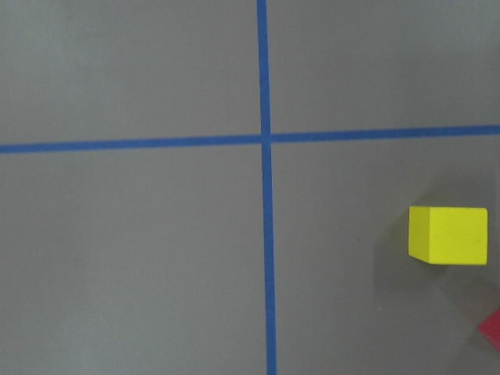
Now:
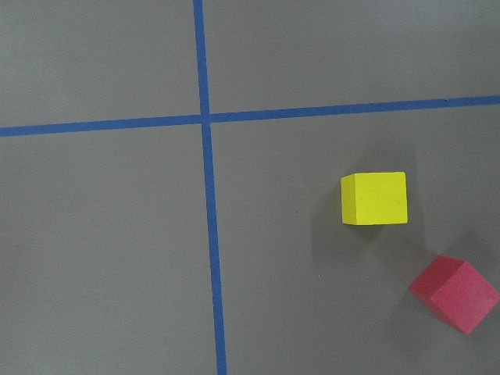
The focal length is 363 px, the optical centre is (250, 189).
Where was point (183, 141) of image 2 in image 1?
[243, 162]
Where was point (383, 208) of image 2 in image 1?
[460, 247]
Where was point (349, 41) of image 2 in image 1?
[425, 58]
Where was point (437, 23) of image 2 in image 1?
out of view
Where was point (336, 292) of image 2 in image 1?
[398, 327]
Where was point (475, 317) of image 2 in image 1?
out of view
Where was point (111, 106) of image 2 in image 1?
[170, 123]
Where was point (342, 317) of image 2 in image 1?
[403, 354]
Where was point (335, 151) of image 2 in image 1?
[404, 178]
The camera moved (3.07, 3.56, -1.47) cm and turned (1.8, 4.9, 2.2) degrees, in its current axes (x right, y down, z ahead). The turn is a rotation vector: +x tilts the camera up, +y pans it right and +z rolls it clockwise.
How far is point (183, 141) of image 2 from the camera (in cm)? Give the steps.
In image 1: (243, 162)
Lens distortion: small
With the camera's turn undone = (243, 162) rotated by (-1.8, -4.9, -2.2) degrees = (211, 174)
Shift in y = 174 − 141 = 33 px
Pixels from centre = 174 − 189 = -15 px
Depth = (focal length × move down − pixels from centre × move ahead) ÷ shift = (363 × 3.56 − (-15) × (-1.47)) ÷ 33 = (1292.28 − 22.05) ÷ 33 = 1270.23 ÷ 33 = 38.5 cm
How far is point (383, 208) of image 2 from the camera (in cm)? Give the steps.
In image 1: (460, 247)
Lens distortion: small
With the camera's turn undone = (460, 247) rotated by (-1.8, -4.9, -2.2) degrees = (424, 249)
Shift in x = 424 − 383 = 41 px
Pixels from centre = 424 − 250 = 174 px
Depth = (focal length × move right − pixels from centre × move ahead) ÷ shift = (363 × 3.07 − 174 × (-1.47)) ÷ 41 = (1114.41 − (-255.78)) ÷ 41 = 1370.19 ÷ 41 = 33.4 cm
